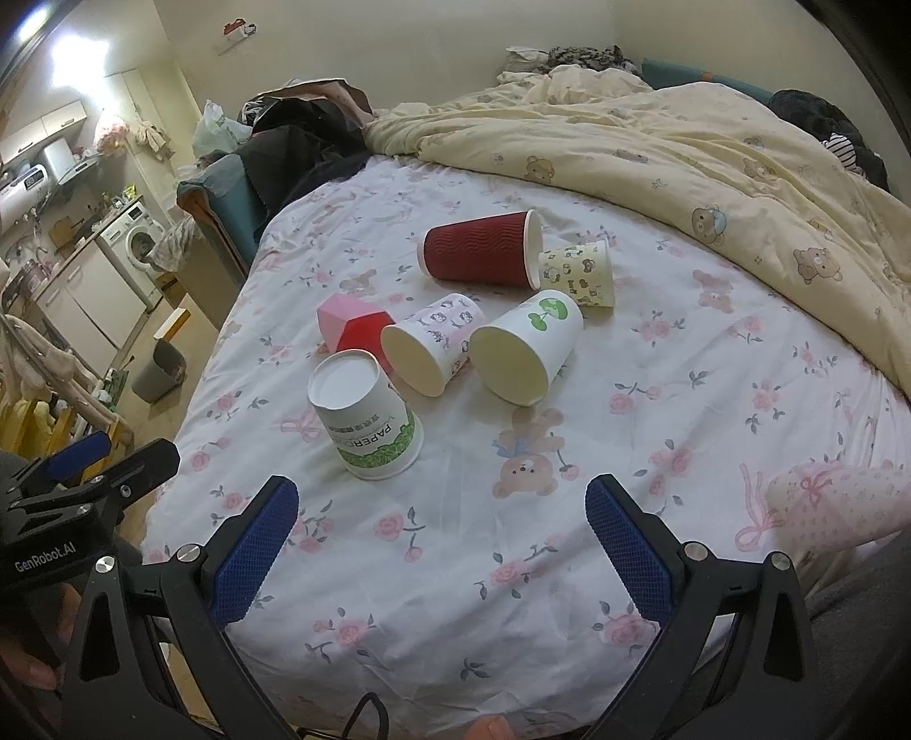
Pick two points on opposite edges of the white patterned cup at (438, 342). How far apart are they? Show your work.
Real size ~ 5.8 cm
Opposite edges: (421, 309), (455, 374)
Apparent size = sqrt((455 - 421)**2 + (374 - 309)**2) = 73 px
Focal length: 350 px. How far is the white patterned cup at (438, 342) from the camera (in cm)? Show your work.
Distance = focal length * real size / apparent size = 350 * 5.8 / 73 = 27.8 cm
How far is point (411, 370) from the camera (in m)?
0.292
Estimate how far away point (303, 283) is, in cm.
45.3
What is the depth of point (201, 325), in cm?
151.6
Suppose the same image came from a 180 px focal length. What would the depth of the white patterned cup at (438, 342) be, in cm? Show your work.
Distance = focal length * real size / apparent size = 180 * 5.8 / 73 = 14.3 cm
